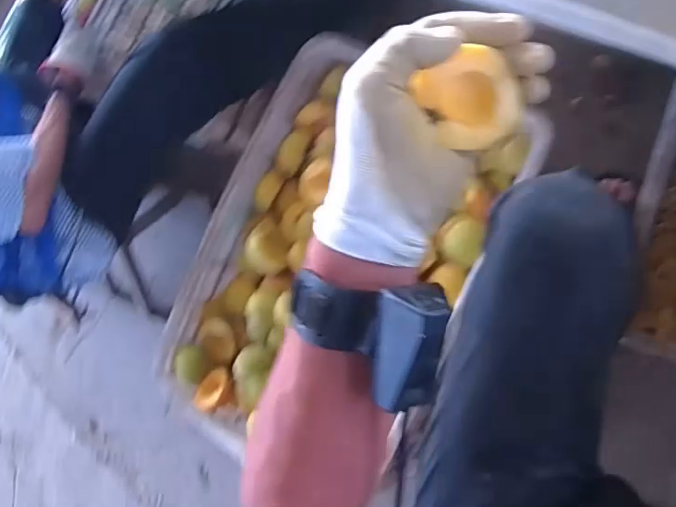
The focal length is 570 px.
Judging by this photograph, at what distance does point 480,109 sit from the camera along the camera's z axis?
0.29 m

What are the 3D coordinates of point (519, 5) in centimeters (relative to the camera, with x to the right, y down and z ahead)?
(14.0, -20.6, 41.7)

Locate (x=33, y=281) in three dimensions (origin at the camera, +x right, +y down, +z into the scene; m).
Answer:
(-0.496, 0.044, 0.815)

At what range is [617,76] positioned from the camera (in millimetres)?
744

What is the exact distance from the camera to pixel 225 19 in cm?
77.0

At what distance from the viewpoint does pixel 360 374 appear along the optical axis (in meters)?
0.32

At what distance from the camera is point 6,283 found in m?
0.78

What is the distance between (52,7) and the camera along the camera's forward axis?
0.98 m

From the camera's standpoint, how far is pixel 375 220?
0.28m

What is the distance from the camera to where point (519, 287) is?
0.34 metres

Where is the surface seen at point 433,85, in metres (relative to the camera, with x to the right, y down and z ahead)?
(0.048, -0.089, 0.289)

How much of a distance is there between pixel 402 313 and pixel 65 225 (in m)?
0.67

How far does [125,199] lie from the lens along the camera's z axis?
773mm
